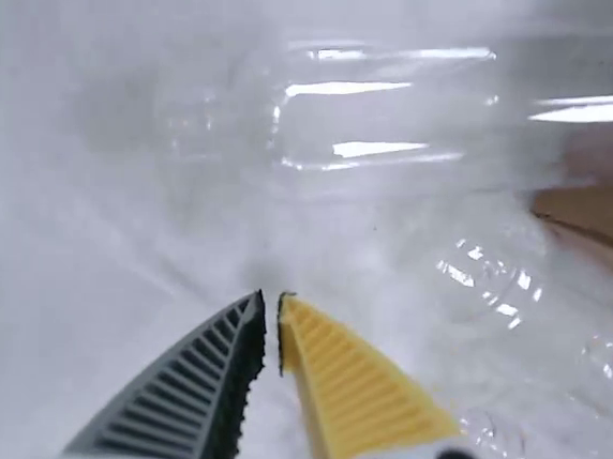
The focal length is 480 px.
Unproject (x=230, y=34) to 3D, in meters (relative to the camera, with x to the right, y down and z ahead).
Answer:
(-0.020, -0.051, 0.126)

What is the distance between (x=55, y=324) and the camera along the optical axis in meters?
0.141

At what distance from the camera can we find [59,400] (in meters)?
0.147

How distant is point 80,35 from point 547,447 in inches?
7.92

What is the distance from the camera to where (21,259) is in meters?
0.134

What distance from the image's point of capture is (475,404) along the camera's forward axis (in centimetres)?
16.8

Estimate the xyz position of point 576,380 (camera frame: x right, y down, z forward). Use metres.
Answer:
(0.093, 0.052, 0.171)

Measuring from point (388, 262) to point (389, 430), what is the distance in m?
0.069

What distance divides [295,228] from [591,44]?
99 millimetres

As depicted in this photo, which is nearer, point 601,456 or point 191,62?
point 191,62

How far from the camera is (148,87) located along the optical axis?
12.6 centimetres

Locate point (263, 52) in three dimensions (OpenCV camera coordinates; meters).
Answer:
(-0.012, -0.047, 0.128)

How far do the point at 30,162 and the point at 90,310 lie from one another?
4.5 cm

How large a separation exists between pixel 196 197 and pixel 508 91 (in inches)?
3.69

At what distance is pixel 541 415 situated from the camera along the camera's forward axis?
0.571 feet

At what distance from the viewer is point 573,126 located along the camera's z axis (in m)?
0.144

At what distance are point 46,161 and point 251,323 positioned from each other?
0.070m

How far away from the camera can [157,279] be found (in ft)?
0.463

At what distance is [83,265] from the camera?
13.7cm

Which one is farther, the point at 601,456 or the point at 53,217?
the point at 601,456
